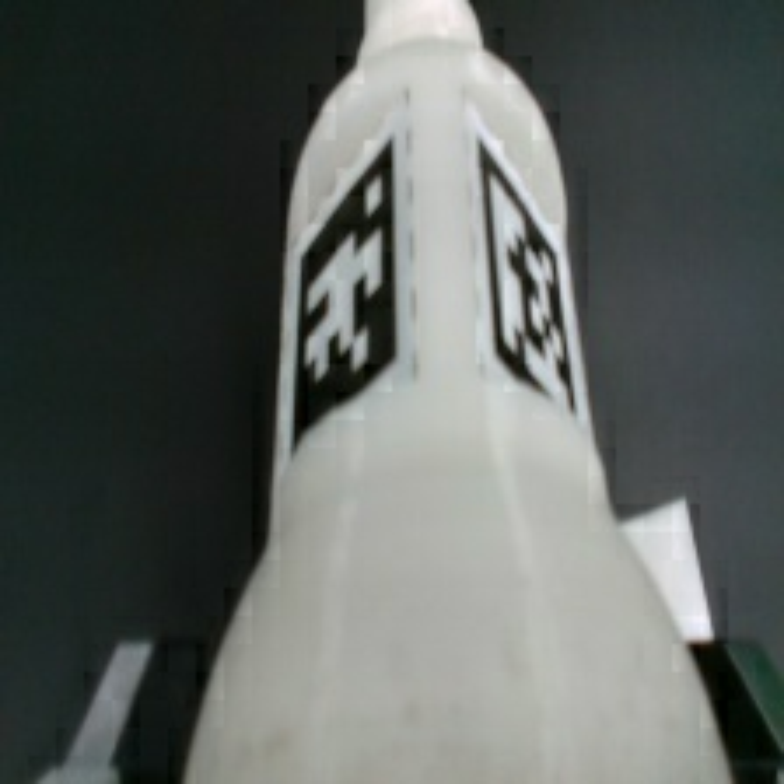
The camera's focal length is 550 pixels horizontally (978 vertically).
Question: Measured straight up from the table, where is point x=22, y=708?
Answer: Point x=22, y=708 is 0.0 in above the table.

